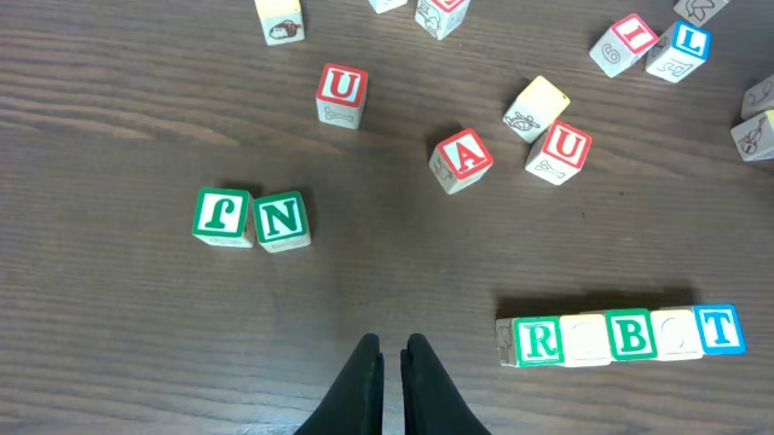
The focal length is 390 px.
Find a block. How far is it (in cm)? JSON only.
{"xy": [541, 103], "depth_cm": 27.5}
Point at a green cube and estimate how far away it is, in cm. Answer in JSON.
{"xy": [281, 210], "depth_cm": 23.9}
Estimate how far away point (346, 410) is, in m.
0.063
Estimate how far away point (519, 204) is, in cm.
28.7
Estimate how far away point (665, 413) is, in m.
0.258
